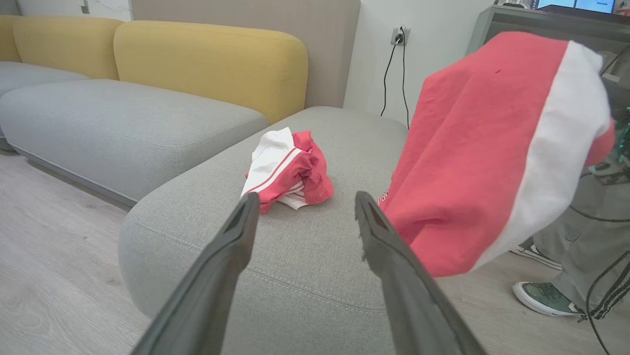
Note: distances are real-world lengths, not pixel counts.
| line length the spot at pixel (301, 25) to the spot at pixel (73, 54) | 148.3 cm |
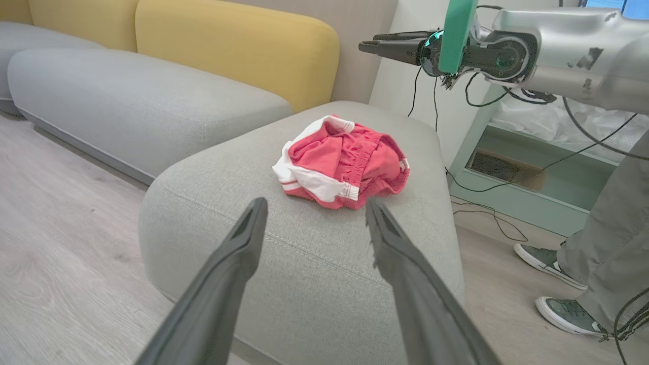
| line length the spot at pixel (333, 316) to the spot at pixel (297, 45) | 103.0 cm |
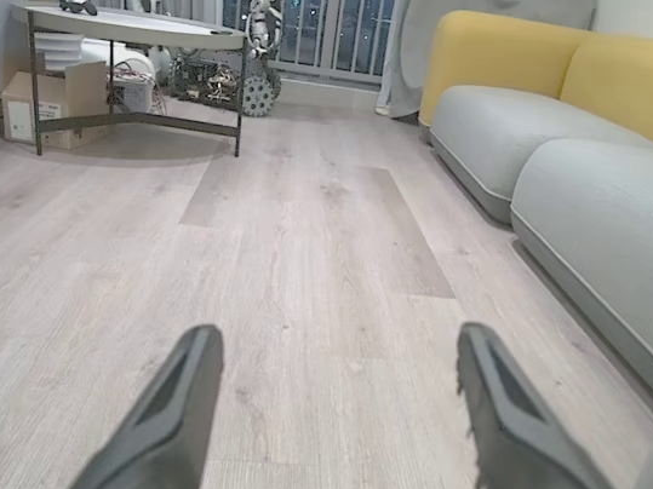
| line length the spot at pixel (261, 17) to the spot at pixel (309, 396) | 251.4 cm |
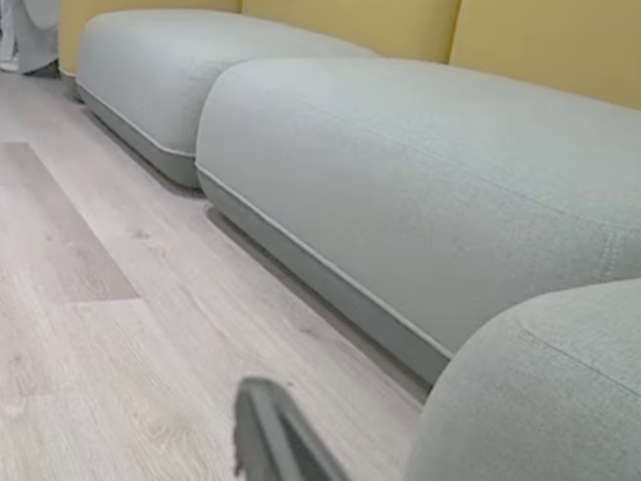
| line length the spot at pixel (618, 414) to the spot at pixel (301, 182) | 92.3 cm |
